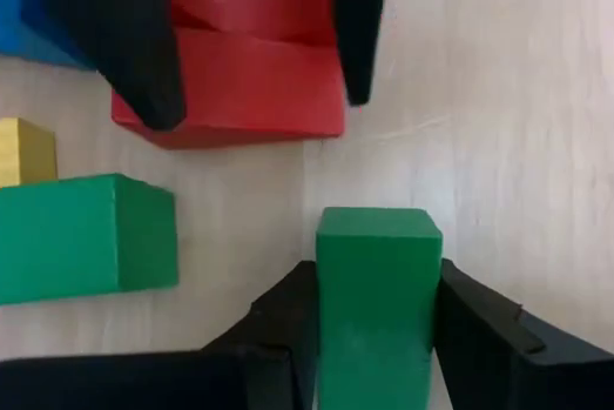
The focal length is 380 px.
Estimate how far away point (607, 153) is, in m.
0.11
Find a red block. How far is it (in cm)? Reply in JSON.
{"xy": [263, 86], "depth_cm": 11.1}
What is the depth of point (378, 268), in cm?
8.7
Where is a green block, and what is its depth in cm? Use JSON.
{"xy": [73, 236], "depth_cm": 9.2}
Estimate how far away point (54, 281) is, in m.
0.09
